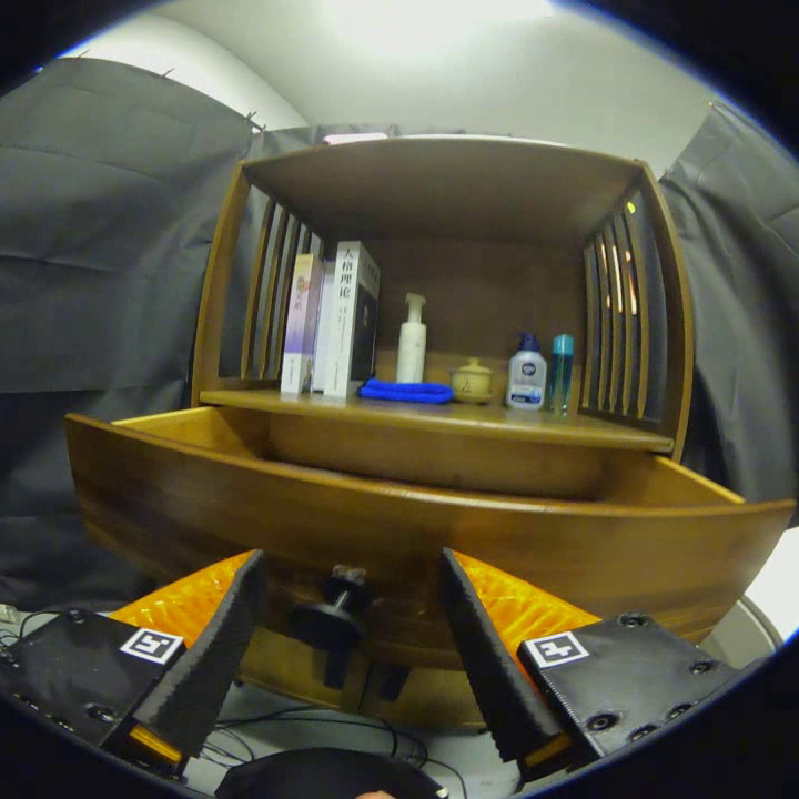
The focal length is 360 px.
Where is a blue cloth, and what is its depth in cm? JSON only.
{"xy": [403, 392], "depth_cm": 52.6}
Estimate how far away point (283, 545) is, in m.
0.17
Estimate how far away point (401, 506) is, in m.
0.14
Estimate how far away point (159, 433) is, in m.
0.33
